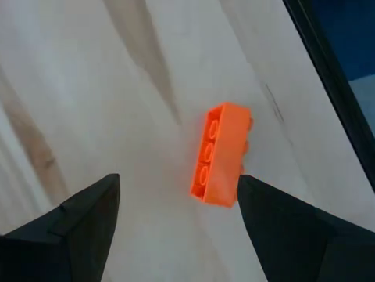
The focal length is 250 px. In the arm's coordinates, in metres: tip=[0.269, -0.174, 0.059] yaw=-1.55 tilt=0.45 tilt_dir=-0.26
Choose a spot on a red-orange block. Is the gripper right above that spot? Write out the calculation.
Red-orange block: at (222, 153)
Going straight down, the gripper lands at: (161, 178)
Gap right in the image ≈ 0.032 m
Gap up in the image ≈ 0.015 m
Image right, in the arm's axes = (cos(yaw), sin(yaw)) = (cos(-1.55), sin(-1.55)) = (0.021, -1.000)
Image up, in the arm's axes = (-sin(yaw), cos(yaw)) = (1.000, 0.021)
Move = gap right × image right + gap up × image up = 0.032 × (0.021, -1.000) + 0.015 × (1.000, 0.021) = (0.016, -0.032) m
Target = tip + move = (0.269, -0.174) + (0.016, -0.032) = (0.285, -0.206) m
Length of the move = √(0.016² + (-0.032)²) = 0.036 m
Lined up (within 0.02 m)? 0.036 ≥ 0.02, so no
